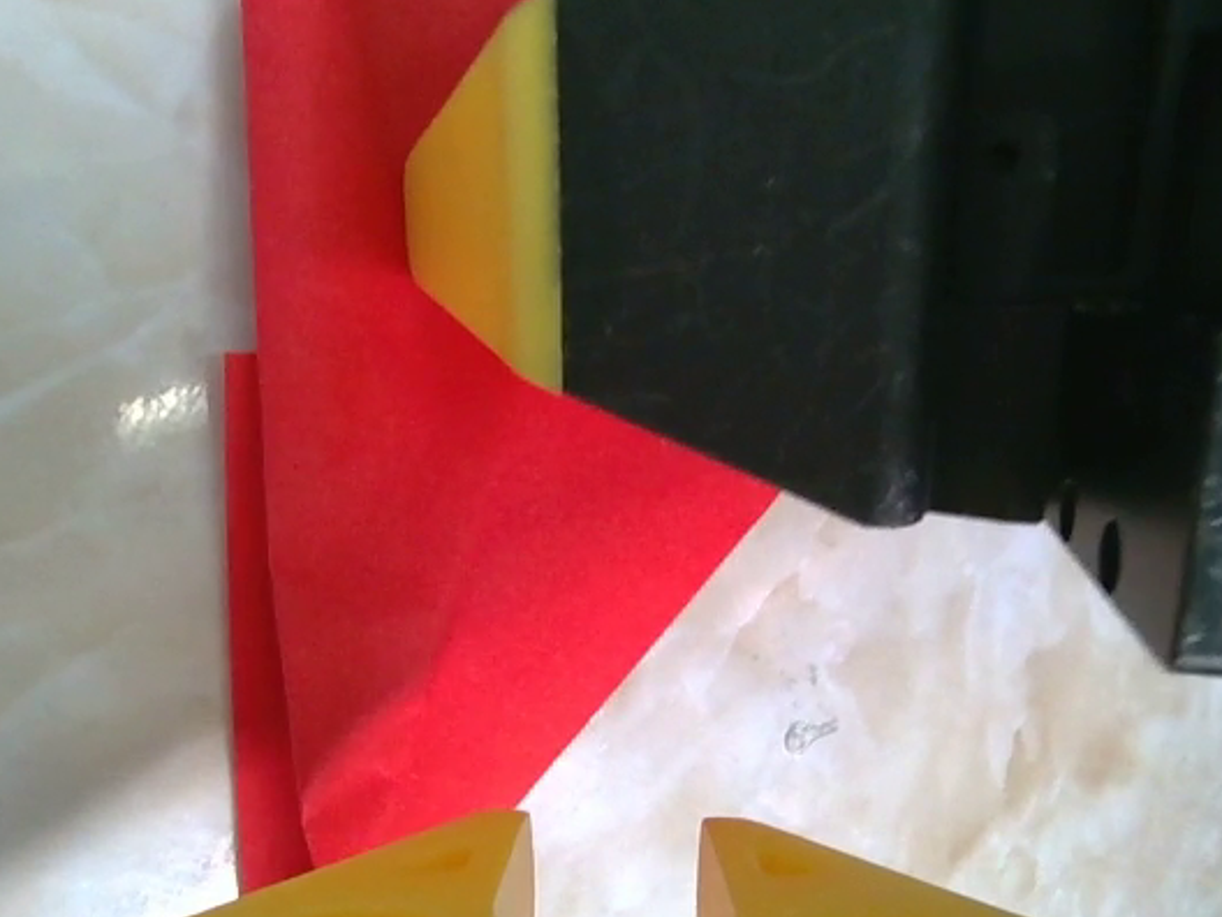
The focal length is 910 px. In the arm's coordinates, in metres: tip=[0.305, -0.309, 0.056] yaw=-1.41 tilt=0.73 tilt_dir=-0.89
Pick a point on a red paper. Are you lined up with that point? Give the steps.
Red paper: at (484, 545)
Where the gripper would land if lowered straight down: (436, 742)
Offset right in the image ≈ 0.007 m
Offset up in the image ≈ 0.027 m
Image right, in the arm's axes = (cos(yaw), sin(yaw)) = (cos(-1.41), sin(-1.41)) = (0.160, -0.987)
Image up, in the arm's axes = (-sin(yaw), cos(yaw)) = (0.987, 0.160)
Move = offset right · image right + offset up · image up = 0.007 · (0.160, -0.987) + 0.027 · (0.987, 0.160) = (0.028, -0.003) m
Goal = tip + move = (0.305, -0.309) + (0.028, -0.003) = (0.333, -0.312) m
Length of the move = √(0.028² + (-0.003)²) = 0.028 m
Lined up (within 0.02 m)? 0.028 ≥ 0.02, so no
